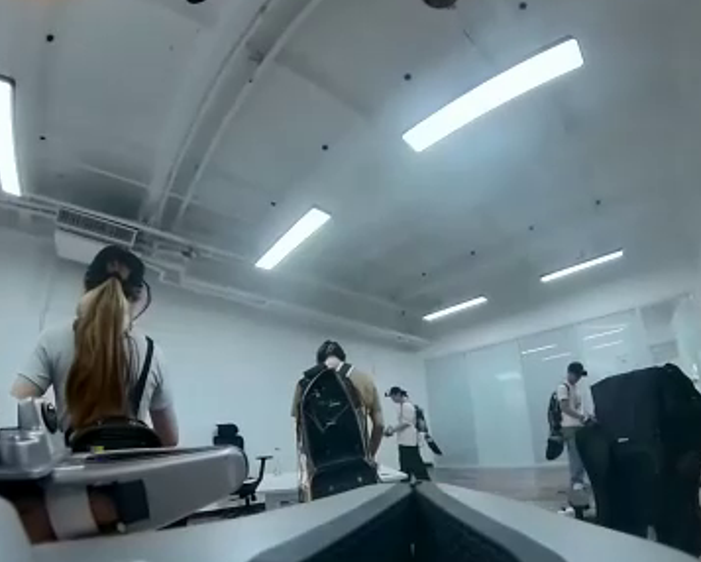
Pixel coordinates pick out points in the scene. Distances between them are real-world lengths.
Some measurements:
What distance separates the spot at pixel (427, 392) from the spot at pixel (613, 185)? Answer in a sentence.
The distance from the spot at pixel (427, 392) to the spot at pixel (613, 185) is 15.2 feet.
how far away is the spot at pixel (625, 325) from the camera in this shot
Answer in a sentence.
From the lens, the spot at pixel (625, 325) is about 9.7 feet away.
What distance separates the spot at pixel (639, 114) from the camera? Answer in a sentence.
Seen from the camera, the spot at pixel (639, 114) lies at a depth of 6.3 feet.
What's the depth to the spot at pixel (427, 392)? Answer in a sentence.
The camera is separated from the spot at pixel (427, 392) by 17.5 feet.
What's the depth of the spot at pixel (287, 291) in this frame? Answer in a sentence.
The depth of the spot at pixel (287, 291) is 14.5 feet.
Which of the spot at pixel (436, 403) and the spot at pixel (613, 185) is at the front, depth-wise? Answer in a sentence.
Of the spot at pixel (436, 403) and the spot at pixel (613, 185), the shallower in depth is the spot at pixel (613, 185).
How far does the spot at pixel (688, 270) lie from the point of view of this shot? Answer in a sentence.
The camera is separated from the spot at pixel (688, 270) by 8.1 feet.
